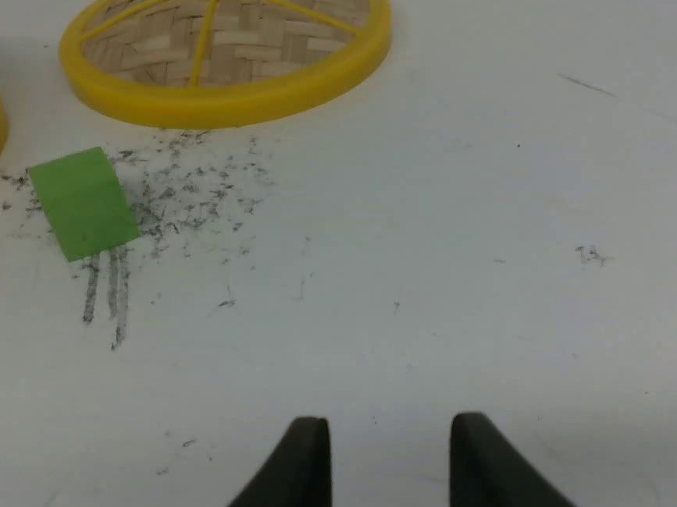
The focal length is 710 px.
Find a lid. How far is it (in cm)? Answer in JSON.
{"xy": [227, 54], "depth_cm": 42.4}
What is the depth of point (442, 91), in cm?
42.6
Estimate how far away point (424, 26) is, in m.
0.494
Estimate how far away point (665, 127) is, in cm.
38.2
